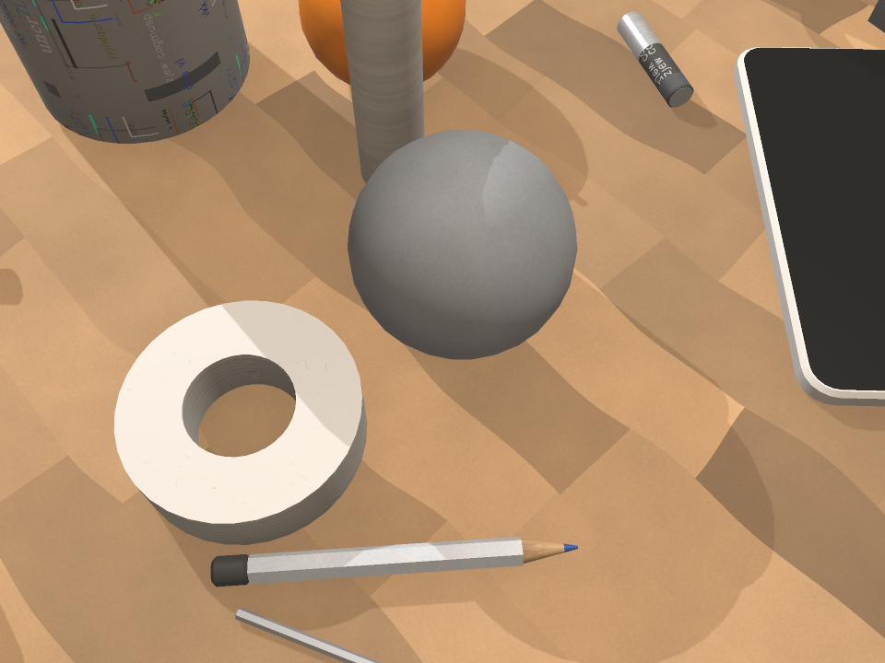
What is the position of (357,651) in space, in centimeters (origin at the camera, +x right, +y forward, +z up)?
(-2.3, 22.9, -8.5)

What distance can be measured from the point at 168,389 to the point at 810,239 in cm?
20.9

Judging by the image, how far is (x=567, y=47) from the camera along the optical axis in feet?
1.134

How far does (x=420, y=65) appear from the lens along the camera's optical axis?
10.52 inches

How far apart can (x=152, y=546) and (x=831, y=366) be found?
206mm

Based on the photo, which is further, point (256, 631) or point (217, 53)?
point (217, 53)

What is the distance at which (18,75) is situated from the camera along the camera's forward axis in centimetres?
33.7

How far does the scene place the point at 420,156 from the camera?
0.763 feet

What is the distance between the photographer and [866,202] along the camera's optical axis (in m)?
0.295

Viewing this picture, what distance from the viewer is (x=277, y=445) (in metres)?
0.238

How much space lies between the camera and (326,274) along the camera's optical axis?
0.290 meters

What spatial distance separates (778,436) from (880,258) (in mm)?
74

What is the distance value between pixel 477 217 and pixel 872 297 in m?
0.140

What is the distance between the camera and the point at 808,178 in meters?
0.301

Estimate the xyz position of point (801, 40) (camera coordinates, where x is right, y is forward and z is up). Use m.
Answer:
(0.144, 0.347, 0.116)

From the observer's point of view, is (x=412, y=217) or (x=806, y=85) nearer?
(x=412, y=217)

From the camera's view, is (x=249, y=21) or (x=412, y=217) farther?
(x=249, y=21)
